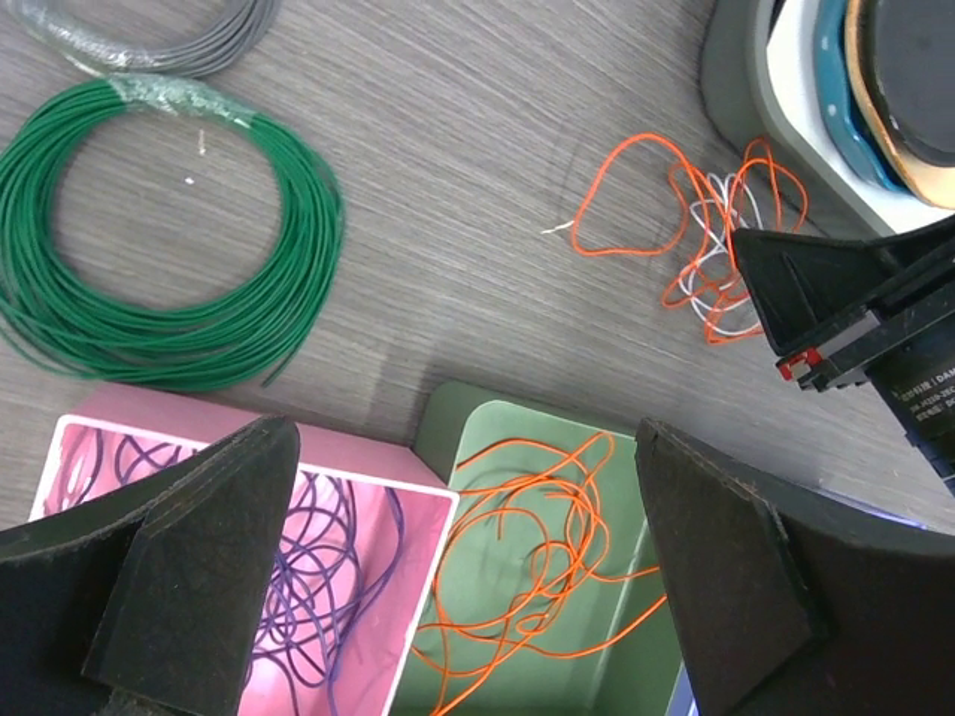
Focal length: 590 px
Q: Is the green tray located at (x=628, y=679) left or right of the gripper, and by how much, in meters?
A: 0.100 meters to the right
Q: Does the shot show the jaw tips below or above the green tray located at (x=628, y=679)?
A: above
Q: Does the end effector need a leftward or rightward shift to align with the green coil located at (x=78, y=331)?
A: left
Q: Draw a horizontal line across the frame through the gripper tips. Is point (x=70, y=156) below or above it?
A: above
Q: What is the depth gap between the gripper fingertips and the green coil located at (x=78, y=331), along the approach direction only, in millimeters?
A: 84 millimeters
